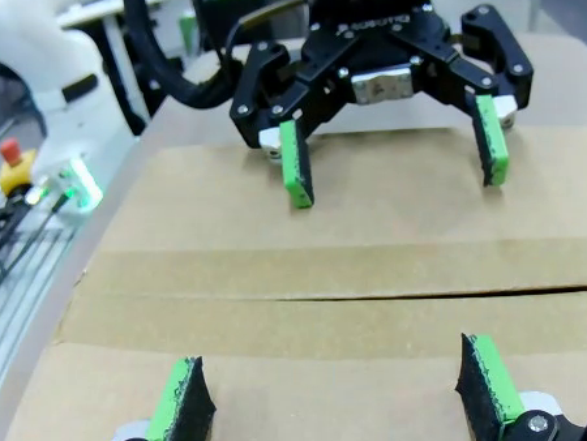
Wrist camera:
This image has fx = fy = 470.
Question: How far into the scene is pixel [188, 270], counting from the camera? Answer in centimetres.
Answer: About 19.9 cm

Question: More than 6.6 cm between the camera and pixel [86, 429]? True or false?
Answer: True

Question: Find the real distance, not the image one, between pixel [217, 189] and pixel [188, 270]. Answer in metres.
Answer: About 0.057 m

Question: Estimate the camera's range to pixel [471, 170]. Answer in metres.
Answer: About 0.222 m

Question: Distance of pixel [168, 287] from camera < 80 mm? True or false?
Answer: False

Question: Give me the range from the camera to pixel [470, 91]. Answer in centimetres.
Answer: About 20.6 cm

